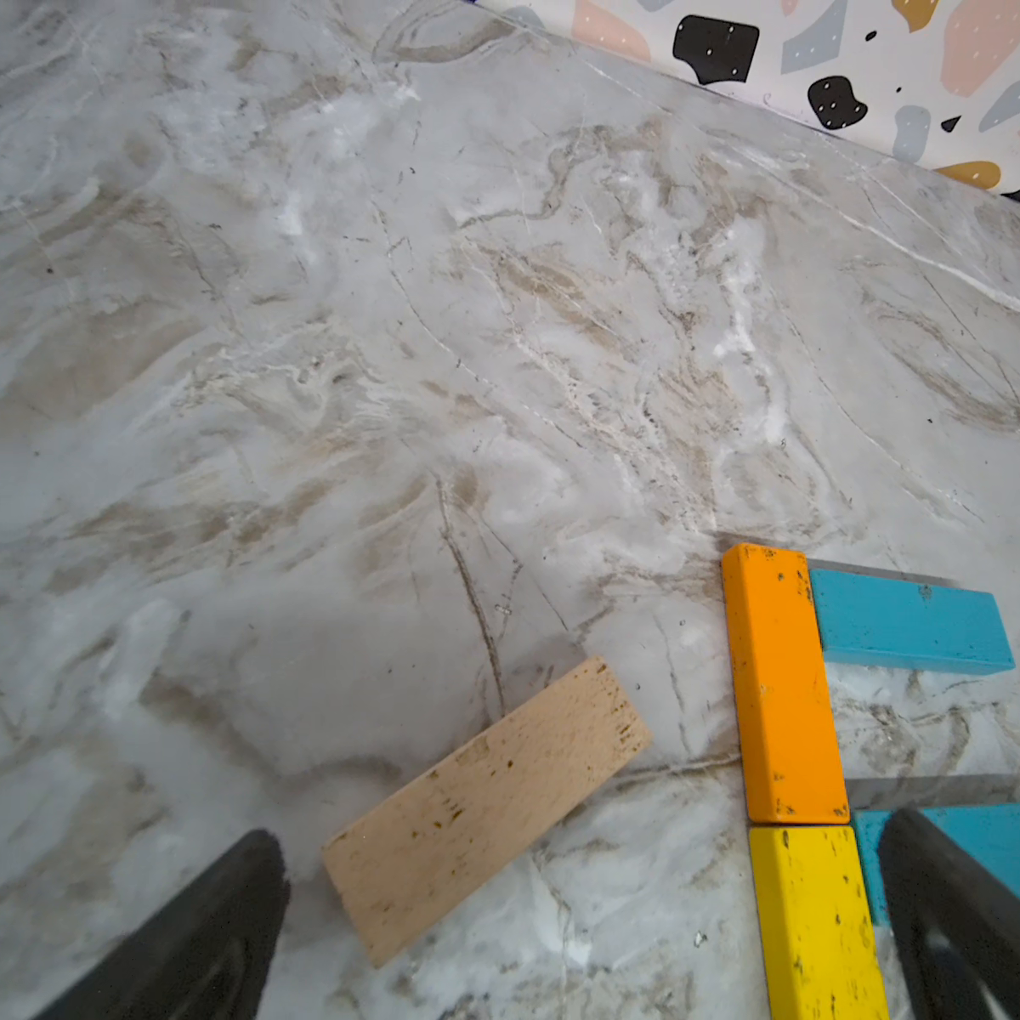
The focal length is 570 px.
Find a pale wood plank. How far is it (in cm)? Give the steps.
Position in the image: (487, 809)
Edge pixels: (448, 756), (520, 854)
Size in the image = sqrt((520 - 448)^2 + (854 - 756)^2) = 122 px
Actual size ≈ 3.0 cm
Depth = focal length * actual size / size in the image = 570 * 3.0 / 122 = 14.0 cm
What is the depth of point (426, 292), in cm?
23.1
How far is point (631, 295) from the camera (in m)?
0.27
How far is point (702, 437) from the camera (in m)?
0.24
